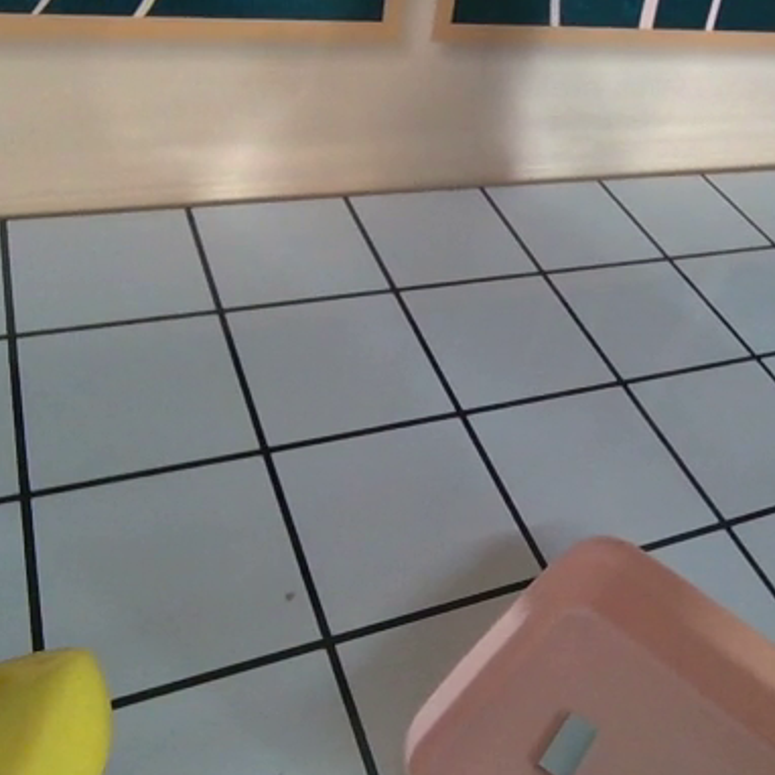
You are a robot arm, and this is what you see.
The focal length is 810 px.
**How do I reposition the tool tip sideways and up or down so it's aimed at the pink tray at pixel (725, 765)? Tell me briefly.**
Go 94 mm to the right and 189 mm down.

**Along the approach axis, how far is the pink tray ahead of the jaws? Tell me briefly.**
Roughly 143 mm.

